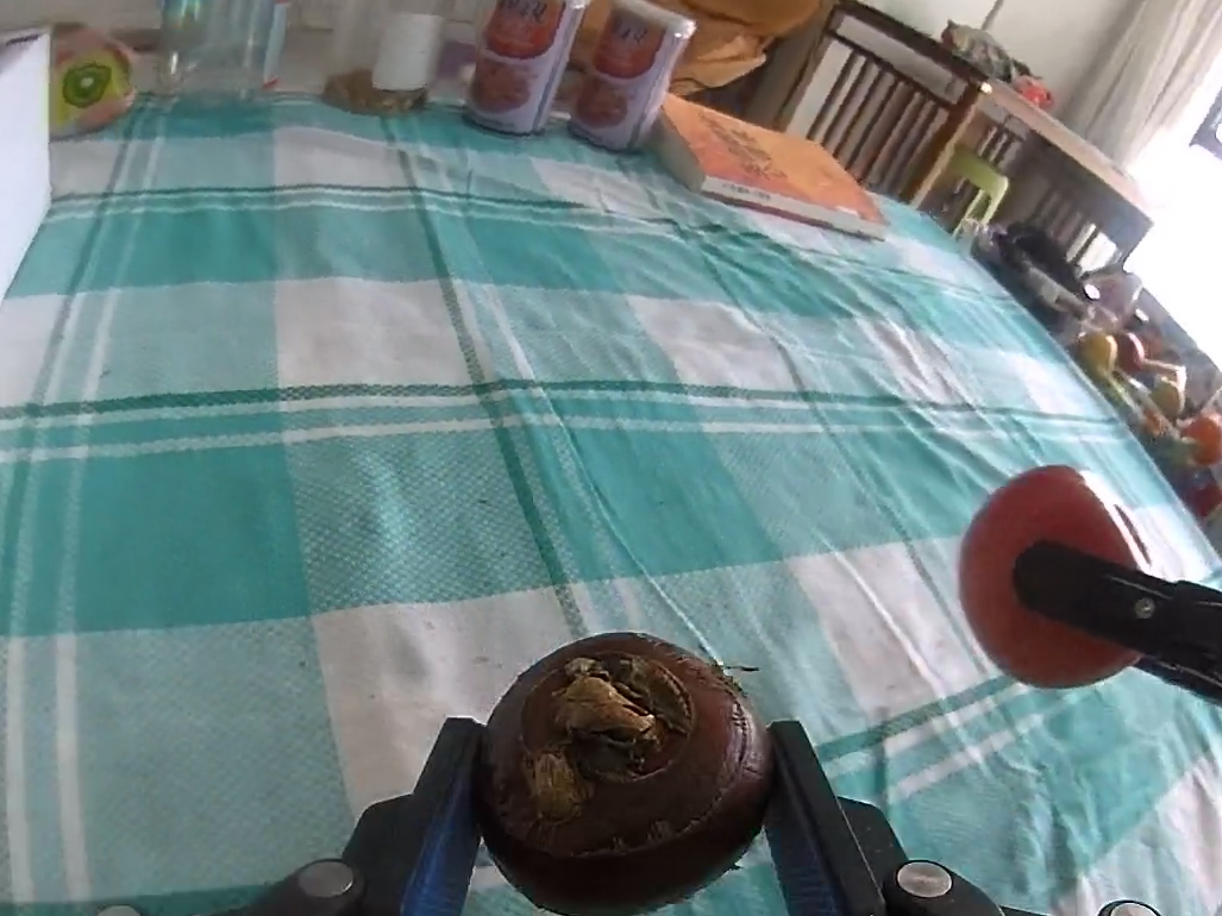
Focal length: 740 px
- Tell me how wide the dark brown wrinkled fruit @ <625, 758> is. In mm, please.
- 45 mm
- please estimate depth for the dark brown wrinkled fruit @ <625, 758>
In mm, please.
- 102 mm
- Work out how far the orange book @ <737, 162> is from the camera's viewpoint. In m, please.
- 0.522 m
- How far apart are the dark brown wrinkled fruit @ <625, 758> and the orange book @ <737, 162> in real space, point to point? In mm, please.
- 547 mm
